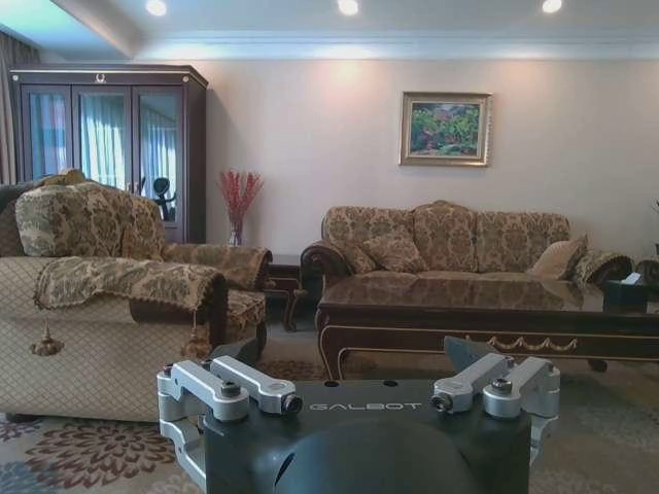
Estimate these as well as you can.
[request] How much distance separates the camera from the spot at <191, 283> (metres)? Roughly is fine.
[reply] 1.44 metres
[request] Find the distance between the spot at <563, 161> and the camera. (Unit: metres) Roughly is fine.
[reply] 3.74 metres
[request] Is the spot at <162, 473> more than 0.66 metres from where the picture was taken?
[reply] yes
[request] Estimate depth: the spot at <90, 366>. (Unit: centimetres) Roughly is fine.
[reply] 159 centimetres
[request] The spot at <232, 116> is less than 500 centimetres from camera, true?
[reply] yes
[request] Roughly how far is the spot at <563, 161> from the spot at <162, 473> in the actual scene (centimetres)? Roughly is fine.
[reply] 396 centimetres
